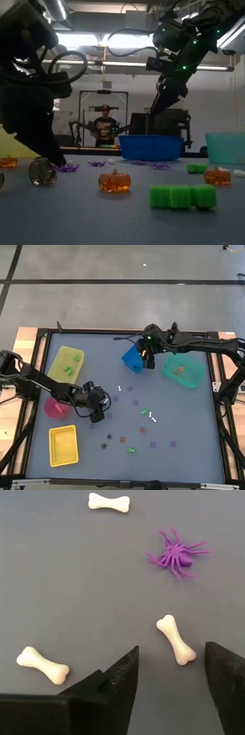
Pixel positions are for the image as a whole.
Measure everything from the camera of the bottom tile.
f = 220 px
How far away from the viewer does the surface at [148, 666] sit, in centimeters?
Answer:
10.6 cm
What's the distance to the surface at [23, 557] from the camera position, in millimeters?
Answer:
133 mm
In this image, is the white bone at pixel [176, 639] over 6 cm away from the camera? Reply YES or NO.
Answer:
YES
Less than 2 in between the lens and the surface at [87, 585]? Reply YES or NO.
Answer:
NO
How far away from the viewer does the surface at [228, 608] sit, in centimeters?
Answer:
11.0 cm
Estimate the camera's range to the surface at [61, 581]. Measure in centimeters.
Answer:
12.5 cm
